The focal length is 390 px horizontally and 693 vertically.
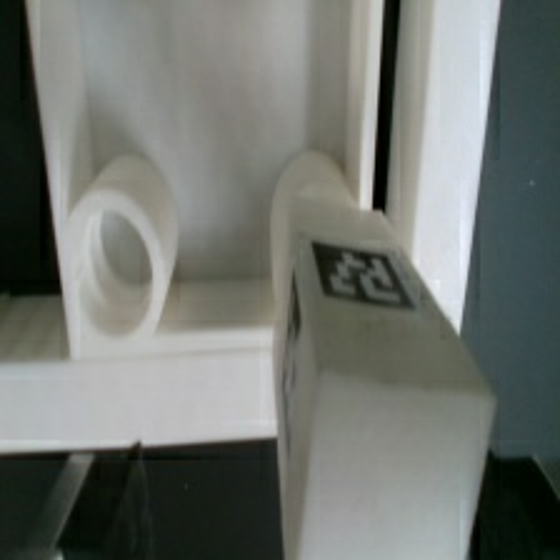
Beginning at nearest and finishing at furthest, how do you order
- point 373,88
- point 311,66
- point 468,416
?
1. point 468,416
2. point 373,88
3. point 311,66

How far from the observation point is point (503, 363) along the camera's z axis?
0.185 metres

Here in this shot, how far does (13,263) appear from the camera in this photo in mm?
156

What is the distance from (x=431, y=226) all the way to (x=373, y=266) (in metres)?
0.049

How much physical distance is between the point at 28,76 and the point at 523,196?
0.195 meters

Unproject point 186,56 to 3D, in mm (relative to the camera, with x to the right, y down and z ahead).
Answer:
(-35, -45, 144)

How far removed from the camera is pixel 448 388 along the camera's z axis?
66 millimetres

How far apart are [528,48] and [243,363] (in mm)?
129

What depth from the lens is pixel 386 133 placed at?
0.506 feet

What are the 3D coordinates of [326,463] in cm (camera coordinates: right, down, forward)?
(0.7, 1.8, 6.6)

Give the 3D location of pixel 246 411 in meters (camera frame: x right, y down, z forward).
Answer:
(-0.014, 0.028, 0.143)

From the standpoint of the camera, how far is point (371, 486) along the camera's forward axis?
0.068 m

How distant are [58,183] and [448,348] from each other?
0.377 ft

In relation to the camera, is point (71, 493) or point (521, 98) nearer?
point (71, 493)

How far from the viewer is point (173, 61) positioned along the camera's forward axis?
144mm

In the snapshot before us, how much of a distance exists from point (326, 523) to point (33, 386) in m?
0.114

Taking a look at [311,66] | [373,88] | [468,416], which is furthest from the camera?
[311,66]

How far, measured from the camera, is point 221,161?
152 millimetres

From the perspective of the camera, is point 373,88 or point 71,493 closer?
point 71,493

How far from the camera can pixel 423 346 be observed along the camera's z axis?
0.074 meters

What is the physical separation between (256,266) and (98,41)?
0.239 feet

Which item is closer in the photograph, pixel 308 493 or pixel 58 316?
pixel 308 493

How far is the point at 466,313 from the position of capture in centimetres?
17.7
